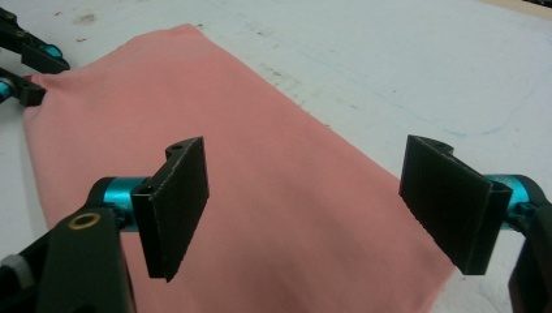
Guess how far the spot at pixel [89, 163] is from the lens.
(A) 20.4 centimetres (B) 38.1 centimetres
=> A
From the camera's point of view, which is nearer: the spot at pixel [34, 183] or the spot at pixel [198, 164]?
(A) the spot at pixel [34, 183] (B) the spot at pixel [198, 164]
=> B
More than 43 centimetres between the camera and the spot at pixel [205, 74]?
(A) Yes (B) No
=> B
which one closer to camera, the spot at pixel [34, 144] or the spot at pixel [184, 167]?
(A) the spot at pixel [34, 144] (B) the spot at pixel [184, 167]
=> B
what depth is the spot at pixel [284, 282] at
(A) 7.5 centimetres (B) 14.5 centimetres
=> B
